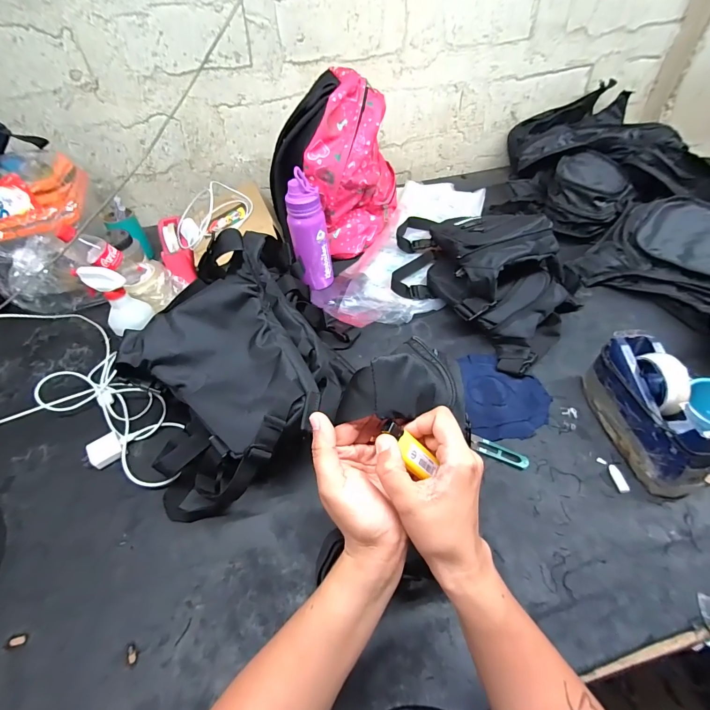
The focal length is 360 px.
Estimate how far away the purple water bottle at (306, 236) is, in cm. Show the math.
Opposite edges: (295, 166), (320, 290)
Real size ≈ 27.4 cm
Size in the image = √((320 − 295)² + (290 − 166)²) = 126 px
Depth = focal length × real size / size in the image = 360 × 27.4 / 126 = 78.3 cm
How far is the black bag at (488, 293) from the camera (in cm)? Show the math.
Opposite edges: (390, 284), (580, 284)
Real size ≈ 38.2 cm
Size in the image = 580 − 390 = 190 px
Depth = focal length × real size / size in the image = 360 × 38.2 / 190 = 72.4 cm
